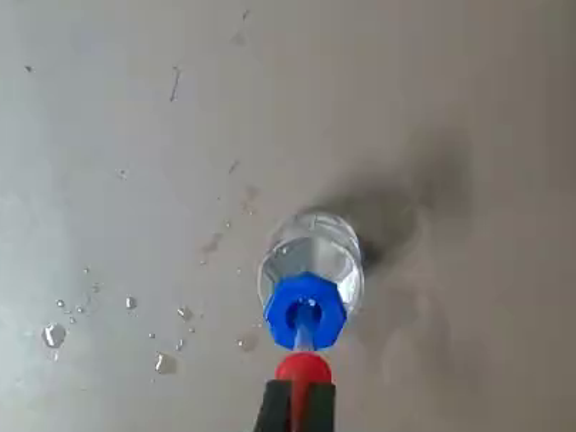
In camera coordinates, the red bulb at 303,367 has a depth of 157 millimetres.
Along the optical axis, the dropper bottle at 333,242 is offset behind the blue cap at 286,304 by 52 millimetres.
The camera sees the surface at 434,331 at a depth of 349 millimetres.
